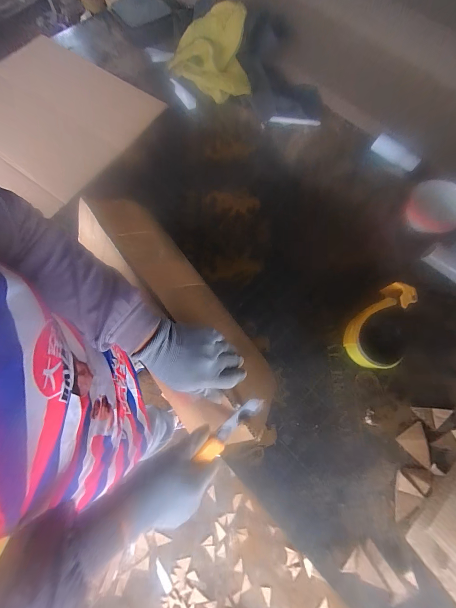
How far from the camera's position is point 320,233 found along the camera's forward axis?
64.1 centimetres

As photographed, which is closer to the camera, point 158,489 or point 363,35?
point 158,489

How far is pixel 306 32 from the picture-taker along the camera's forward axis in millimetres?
594

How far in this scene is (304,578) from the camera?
1.10m

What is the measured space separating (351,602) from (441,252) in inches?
25.53

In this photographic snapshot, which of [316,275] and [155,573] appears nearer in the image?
[316,275]

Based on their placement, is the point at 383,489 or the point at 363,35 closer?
the point at 383,489

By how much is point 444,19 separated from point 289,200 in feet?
2.27

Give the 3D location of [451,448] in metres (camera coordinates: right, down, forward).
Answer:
(0.402, 0.250, 0.518)

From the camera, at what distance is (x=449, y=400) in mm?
534

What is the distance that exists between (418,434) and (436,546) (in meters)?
0.15

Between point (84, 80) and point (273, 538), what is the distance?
5.664ft

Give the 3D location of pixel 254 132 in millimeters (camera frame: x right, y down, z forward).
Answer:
(75, -509, 696)

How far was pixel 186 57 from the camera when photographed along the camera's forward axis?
62.9cm

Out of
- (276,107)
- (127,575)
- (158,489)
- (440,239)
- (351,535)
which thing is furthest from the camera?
(127,575)

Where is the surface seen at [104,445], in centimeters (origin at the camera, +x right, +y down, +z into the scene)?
(-22.7, 24.7, 49.9)

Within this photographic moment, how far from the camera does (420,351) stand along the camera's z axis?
56.2cm

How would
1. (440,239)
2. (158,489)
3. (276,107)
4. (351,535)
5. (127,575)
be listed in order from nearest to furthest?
(158,489) < (351,535) < (440,239) < (276,107) < (127,575)

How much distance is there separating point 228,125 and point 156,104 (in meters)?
0.24

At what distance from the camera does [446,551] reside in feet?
1.47

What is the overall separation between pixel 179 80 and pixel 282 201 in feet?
1.53

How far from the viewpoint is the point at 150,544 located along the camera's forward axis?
110.5 centimetres

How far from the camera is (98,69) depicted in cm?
67.3
